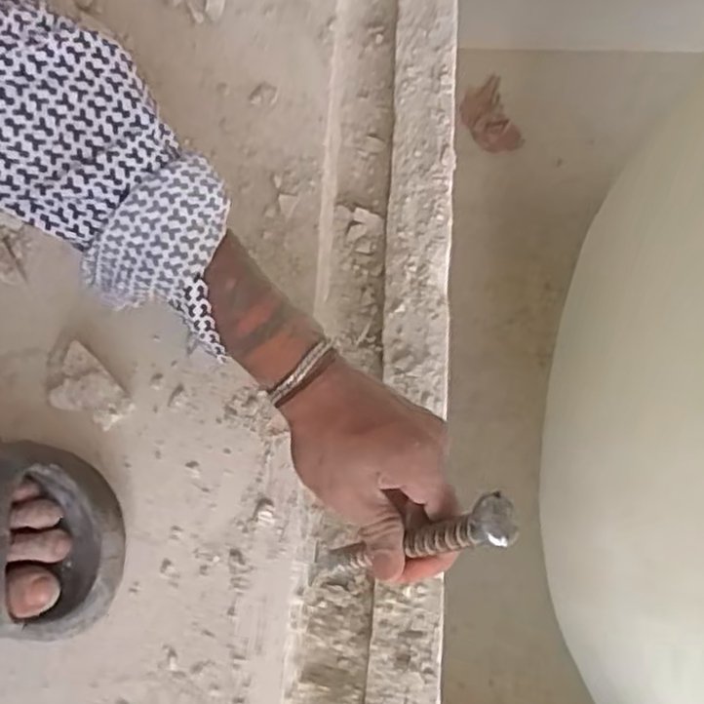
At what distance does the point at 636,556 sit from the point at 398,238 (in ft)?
4.081

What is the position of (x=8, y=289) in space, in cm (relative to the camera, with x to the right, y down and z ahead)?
(-25.9, -4.7, 53.9)

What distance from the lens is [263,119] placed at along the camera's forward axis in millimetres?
567

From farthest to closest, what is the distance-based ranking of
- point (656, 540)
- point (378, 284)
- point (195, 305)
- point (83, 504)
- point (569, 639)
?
1. point (569, 639)
2. point (656, 540)
3. point (378, 284)
4. point (83, 504)
5. point (195, 305)

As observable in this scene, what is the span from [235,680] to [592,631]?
4.570ft

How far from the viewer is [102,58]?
344mm

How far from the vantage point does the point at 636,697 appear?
1.462 m

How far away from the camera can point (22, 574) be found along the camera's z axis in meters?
0.449

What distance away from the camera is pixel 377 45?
0.650 meters

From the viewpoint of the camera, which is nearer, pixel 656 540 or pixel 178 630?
pixel 178 630

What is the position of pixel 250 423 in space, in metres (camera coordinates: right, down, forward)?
(-0.072, 0.050, 0.502)

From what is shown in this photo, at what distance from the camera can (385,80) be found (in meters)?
0.644

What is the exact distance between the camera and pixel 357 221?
59.5 centimetres

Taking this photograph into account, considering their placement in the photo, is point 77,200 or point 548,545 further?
point 548,545

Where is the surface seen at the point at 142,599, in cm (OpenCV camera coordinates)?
(-13.9, 16.4, 47.6)

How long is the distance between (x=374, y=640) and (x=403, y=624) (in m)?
0.023

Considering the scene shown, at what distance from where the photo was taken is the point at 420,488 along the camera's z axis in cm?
38.7

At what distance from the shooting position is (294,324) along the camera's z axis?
41.3 cm

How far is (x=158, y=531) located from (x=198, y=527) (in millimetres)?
28

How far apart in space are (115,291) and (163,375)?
0.137 meters

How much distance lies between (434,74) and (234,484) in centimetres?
37.7

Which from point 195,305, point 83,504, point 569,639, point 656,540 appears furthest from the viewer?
point 569,639

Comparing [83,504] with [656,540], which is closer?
[83,504]
